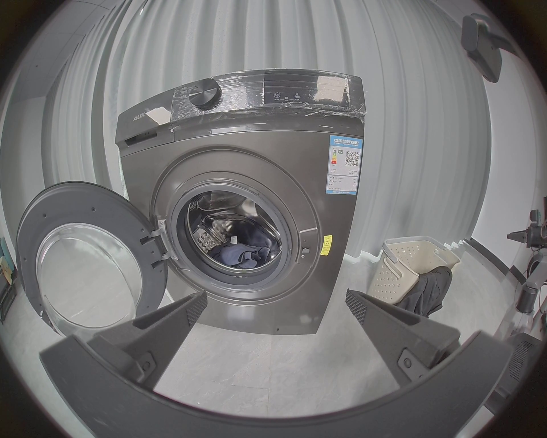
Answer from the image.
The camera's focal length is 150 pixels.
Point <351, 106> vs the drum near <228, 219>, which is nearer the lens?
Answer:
point <351, 106>
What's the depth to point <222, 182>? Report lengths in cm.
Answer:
roughly 29.3 centimeters
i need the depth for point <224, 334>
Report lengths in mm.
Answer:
roughly 534 millimeters
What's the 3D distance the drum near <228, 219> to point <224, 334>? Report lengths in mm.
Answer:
roughly 528 millimeters
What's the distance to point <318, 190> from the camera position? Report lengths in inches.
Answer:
roughly 11.1 inches
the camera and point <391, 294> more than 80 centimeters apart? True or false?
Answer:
false
